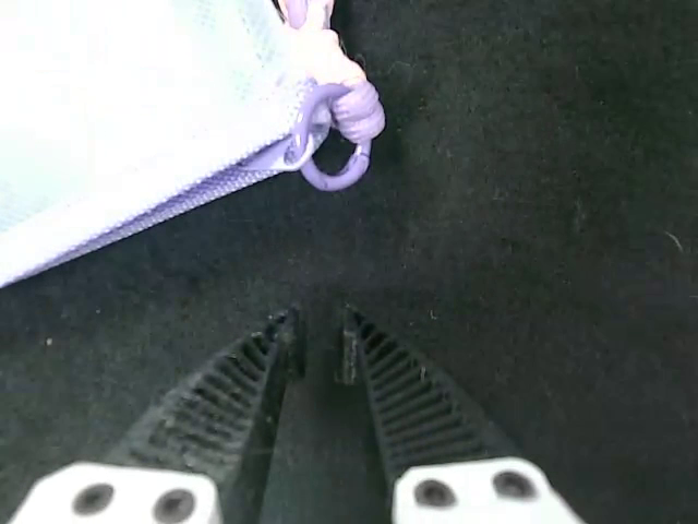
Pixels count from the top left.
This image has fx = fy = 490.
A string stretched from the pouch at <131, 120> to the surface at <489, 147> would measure 0.105 m.
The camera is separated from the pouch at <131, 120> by 0.141 m.
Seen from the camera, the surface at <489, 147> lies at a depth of 0.150 m.
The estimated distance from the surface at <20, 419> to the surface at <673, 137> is 0.212 m.
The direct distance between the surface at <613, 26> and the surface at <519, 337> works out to 0.101 m.
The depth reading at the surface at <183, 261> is 0.145 m.
